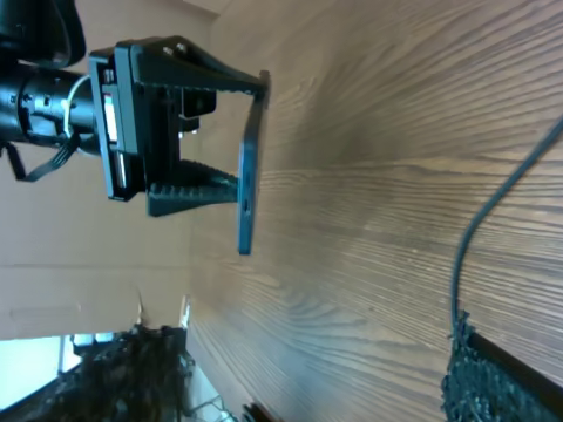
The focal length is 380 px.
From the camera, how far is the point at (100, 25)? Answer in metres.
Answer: 0.85 metres from the camera.
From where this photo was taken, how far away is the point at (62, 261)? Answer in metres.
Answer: I'd estimate 0.84 metres.
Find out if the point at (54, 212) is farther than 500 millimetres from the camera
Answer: Yes.
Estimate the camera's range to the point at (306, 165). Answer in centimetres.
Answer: 51 centimetres or so.
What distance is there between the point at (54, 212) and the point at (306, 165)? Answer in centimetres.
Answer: They're about 60 centimetres apart.
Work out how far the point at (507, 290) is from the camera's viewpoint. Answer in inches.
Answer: That's 10 inches.
